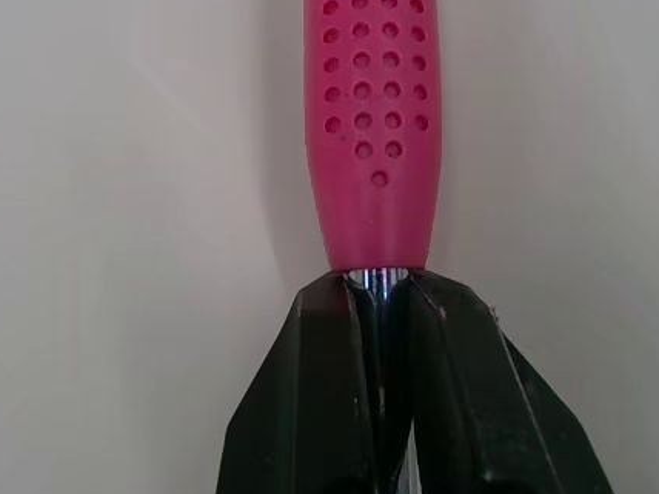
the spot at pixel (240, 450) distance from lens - 6 centimetres
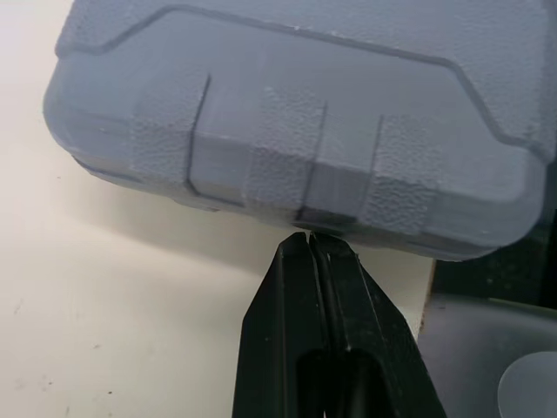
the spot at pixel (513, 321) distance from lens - 19 centimetres
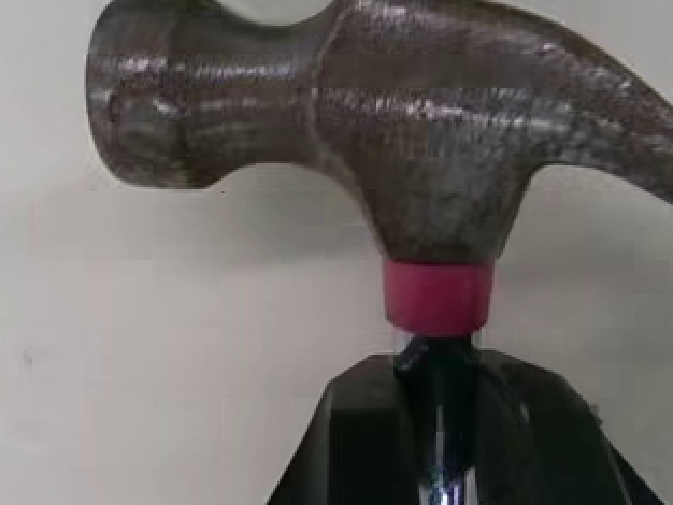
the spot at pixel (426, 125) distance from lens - 8 centimetres
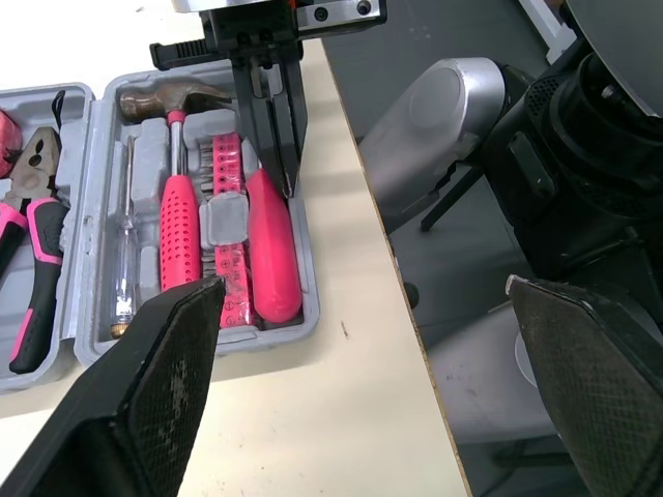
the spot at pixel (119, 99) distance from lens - 27 centimetres
